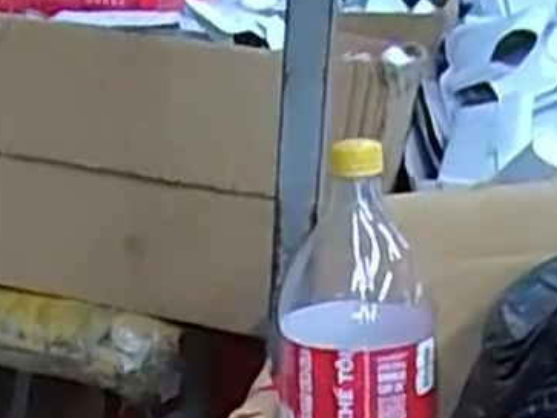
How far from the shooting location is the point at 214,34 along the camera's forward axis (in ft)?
4.32

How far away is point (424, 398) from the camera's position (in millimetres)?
674

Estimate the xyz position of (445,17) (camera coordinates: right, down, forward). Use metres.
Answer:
(0.244, -0.283, 1.715)

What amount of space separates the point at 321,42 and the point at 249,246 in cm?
51.4

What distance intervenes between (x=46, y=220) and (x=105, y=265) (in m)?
0.09

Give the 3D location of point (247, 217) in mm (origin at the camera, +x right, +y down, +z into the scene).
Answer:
(-36, 10, 1261)

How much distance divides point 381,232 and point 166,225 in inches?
25.50

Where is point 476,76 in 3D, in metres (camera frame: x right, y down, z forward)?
(0.239, -0.162, 1.416)

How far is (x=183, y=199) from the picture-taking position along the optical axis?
1.27 m

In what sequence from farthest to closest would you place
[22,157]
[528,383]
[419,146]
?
1. [419,146]
2. [22,157]
3. [528,383]

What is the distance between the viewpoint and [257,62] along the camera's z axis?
1220mm

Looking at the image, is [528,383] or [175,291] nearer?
[528,383]

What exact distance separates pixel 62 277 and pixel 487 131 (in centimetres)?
55.8

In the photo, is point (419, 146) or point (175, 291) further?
point (419, 146)

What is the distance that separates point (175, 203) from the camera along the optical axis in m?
1.27

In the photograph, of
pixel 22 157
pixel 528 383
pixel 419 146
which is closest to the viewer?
pixel 528 383

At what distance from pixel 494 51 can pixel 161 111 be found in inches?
17.27

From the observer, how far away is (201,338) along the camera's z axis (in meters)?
1.31

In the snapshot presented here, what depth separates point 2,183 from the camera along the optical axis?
50.86 inches

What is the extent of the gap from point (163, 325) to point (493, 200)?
620mm

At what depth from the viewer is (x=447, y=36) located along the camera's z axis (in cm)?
169.4

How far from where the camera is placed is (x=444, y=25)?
5.594 ft
